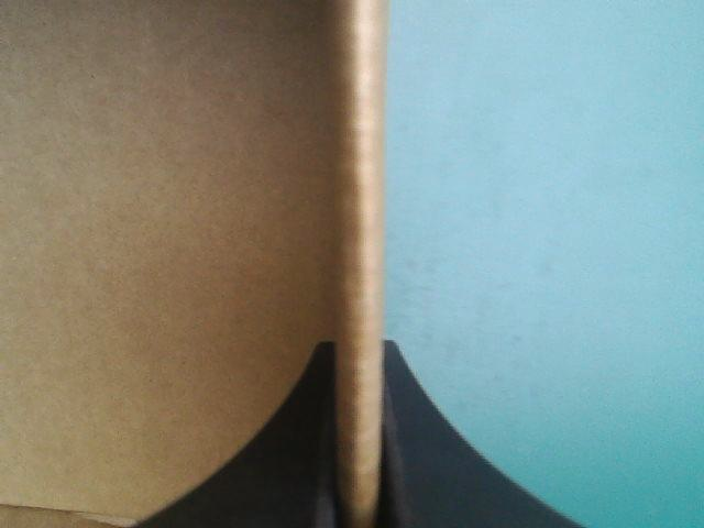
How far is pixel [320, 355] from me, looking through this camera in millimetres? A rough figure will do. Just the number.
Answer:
110
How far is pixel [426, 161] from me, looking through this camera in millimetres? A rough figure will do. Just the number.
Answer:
271
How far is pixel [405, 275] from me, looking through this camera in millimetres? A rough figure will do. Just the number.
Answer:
271
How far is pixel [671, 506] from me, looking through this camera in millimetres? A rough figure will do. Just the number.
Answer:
291
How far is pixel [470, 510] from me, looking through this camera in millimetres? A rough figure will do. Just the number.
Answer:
62
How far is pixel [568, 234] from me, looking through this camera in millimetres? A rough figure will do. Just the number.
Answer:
281
